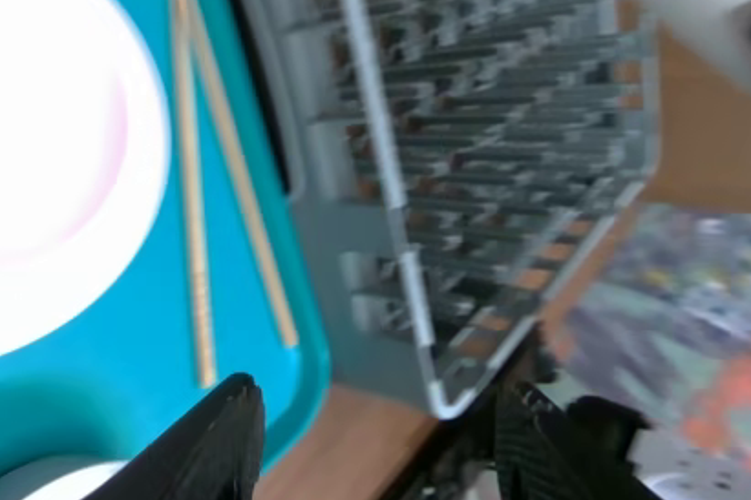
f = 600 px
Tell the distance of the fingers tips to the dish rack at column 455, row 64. The gap between the jaw tips and the dish rack is about 0.430 m.
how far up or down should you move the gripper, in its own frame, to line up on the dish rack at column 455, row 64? For the arm to point straight at the dish rack at column 455, row 64, its up/down shift in the gripper's frame is 0.050 m down.
